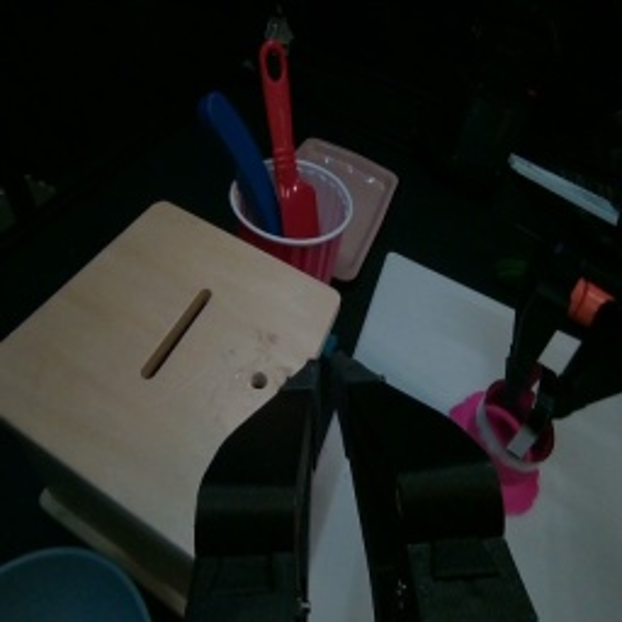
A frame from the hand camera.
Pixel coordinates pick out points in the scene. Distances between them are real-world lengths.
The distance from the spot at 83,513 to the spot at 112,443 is 75 millimetres.
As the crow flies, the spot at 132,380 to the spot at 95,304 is 49 millimetres.
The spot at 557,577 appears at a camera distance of 276 millimetres.
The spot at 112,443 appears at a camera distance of 175 millimetres.
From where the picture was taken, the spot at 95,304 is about 216 millimetres away.
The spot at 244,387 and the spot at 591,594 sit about 279 millimetres from each other.
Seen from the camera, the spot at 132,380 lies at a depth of 193 millimetres.
